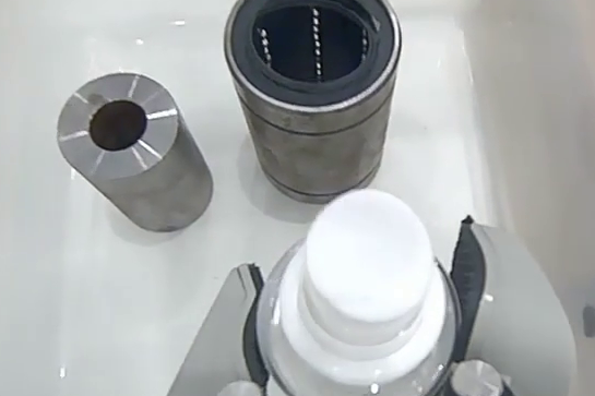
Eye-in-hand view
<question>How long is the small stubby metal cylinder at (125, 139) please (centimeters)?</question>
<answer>5.7 centimeters</answer>
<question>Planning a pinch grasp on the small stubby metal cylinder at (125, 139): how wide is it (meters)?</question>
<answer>0.035 meters</answer>
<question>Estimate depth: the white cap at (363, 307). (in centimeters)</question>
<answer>7.8 centimeters</answer>
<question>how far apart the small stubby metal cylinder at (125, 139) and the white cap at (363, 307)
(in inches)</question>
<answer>5.2 inches</answer>
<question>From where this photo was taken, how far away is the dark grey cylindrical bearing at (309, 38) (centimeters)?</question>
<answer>16.7 centimeters</answer>
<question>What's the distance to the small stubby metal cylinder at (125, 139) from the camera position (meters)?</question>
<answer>0.171 meters</answer>
